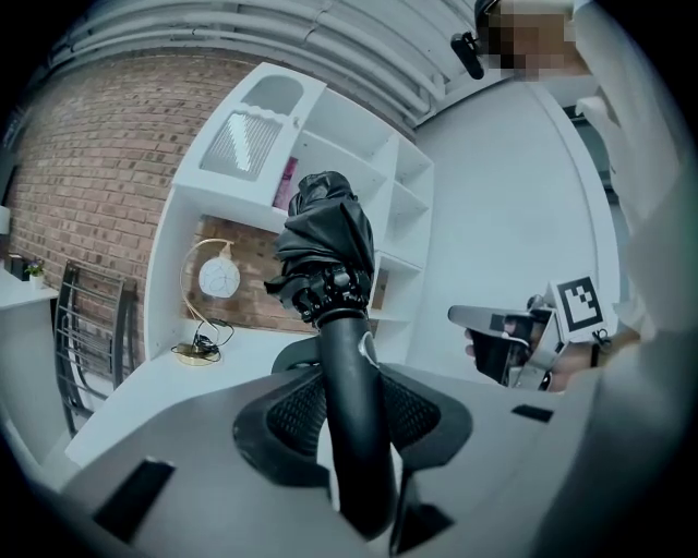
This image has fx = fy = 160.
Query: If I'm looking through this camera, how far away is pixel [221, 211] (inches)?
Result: roughly 19.2 in
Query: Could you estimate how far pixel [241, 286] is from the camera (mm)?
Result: roughly 669 mm
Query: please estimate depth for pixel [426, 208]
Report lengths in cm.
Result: roughly 78.2 cm
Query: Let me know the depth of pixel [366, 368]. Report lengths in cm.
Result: roughly 9.6 cm
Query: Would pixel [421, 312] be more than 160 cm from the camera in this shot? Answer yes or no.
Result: no
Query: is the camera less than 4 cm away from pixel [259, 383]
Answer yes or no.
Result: no
